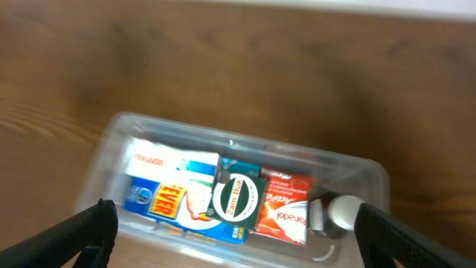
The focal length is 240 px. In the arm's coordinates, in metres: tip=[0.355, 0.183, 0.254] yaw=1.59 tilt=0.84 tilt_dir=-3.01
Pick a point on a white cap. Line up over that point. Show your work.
White cap: pixel (344, 205)
Spot straight below the gripper: (257, 232)
Offset right in the image ≈ 0.086 m
Offset up in the image ≈ 0.022 m
Image right, in the arm's axes = (cos(yaw), sin(yaw)) = (cos(1.59), sin(1.59)) = (-0.019, 1.000)
Image up, in the arm's axes = (-sin(yaw), cos(yaw)) = (-1.000, -0.019)
Move = offset right × image right + offset up × image up = 0.086 × (-0.019, 1.000) + 0.022 × (-1.000, -0.019) = (-0.024, 0.086) m
New position = tip + move = (0.355, 0.183) + (-0.024, 0.086) = (0.331, 0.269) m
Distance to move = √((-0.024)² + 0.086²) = 0.089 m
Lined up before moving (within 0.02 m)? 0.089 ≥ 0.02, so no
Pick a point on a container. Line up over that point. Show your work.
Container: pixel (349, 175)
Spot straight below the gripper: (257, 232)
Offset right in the image ≈ 0.115 m
Offset up in the image ≈ 0.064 m
Image right, in the arm's axes = (cos(yaw), sin(yaw)) = (cos(1.59), sin(1.59)) = (-0.019, 1.000)
Image up, in the arm's axes = (-sin(yaw), cos(yaw)) = (-1.000, -0.019)
Move = offset right × image right + offset up × image up = 0.115 × (-0.019, 1.000) + 0.064 × (-1.000, -0.019) = (-0.066, 0.114) m
New position = tip + move = (0.355, 0.183) + (-0.066, 0.114) = (0.289, 0.297) m
Distance to move = √((-0.066)² + 0.114²) = 0.132 m
Lined up before moving (within 0.02 m)? 0.132 ≥ 0.02, so no
